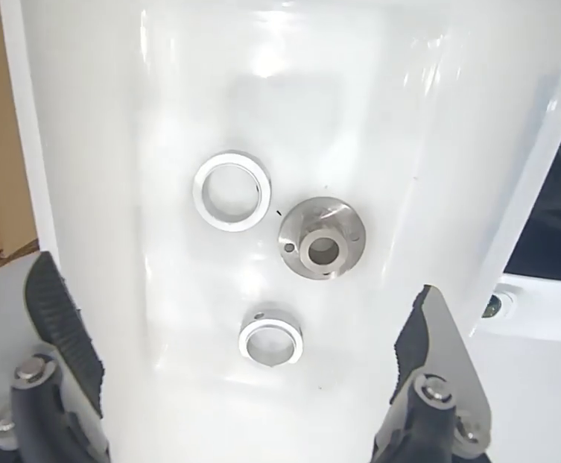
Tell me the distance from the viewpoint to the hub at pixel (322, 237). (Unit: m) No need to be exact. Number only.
0.23
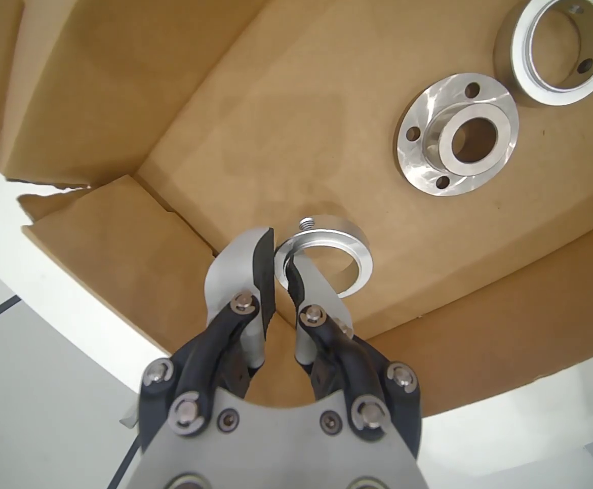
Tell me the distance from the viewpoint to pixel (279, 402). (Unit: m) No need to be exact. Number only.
0.15
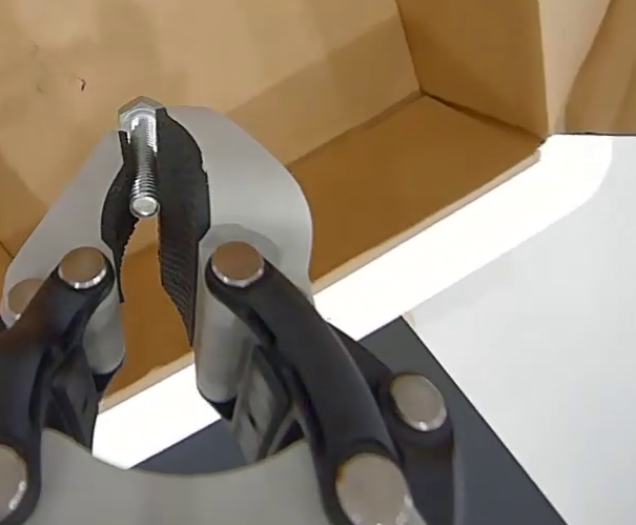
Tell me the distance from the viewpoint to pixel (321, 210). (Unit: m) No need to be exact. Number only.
0.22
